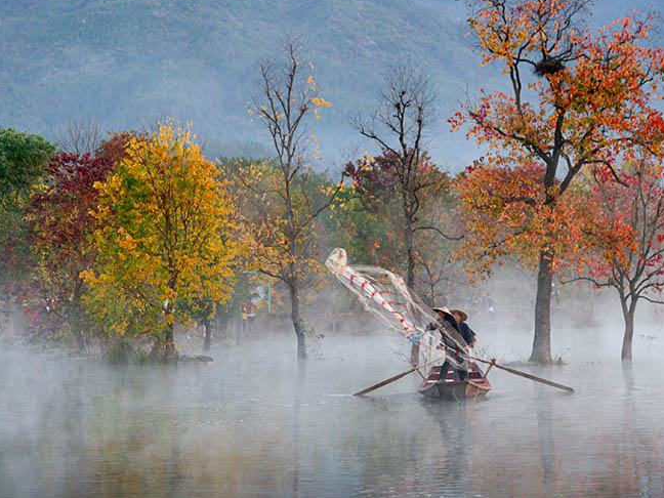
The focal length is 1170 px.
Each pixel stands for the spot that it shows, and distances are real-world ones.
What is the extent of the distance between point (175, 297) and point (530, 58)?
22.5 meters

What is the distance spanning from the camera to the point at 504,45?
5269 cm

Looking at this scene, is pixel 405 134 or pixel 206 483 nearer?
pixel 206 483

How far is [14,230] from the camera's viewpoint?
77.8 meters

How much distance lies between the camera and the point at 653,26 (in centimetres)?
5298

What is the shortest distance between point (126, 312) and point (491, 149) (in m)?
21.9

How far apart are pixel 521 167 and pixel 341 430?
23409 millimetres

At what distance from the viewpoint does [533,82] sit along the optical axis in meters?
51.0

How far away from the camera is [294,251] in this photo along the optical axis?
6491 centimetres

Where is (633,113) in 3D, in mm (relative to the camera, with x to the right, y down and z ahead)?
(13397, -6033, 52308)

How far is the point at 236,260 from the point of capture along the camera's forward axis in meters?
66.7

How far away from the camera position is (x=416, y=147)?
191 feet

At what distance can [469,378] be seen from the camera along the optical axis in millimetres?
42153

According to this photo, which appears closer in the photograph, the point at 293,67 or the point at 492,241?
the point at 492,241

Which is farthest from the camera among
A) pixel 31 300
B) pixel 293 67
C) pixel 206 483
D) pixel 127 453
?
pixel 31 300

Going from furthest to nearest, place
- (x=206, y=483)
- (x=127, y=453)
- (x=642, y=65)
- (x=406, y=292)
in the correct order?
(x=642, y=65) > (x=406, y=292) > (x=127, y=453) > (x=206, y=483)

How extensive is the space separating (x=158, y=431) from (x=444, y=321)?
11969mm

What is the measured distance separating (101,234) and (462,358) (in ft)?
92.2

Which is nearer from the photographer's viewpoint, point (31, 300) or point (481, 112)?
point (481, 112)

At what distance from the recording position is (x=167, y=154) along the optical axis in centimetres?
6234

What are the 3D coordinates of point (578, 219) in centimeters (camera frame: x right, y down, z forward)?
(1077, -128, 5146)

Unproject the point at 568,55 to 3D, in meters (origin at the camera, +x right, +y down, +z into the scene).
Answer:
(10.47, -8.57, 52.10)

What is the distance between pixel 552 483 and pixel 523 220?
28.9m
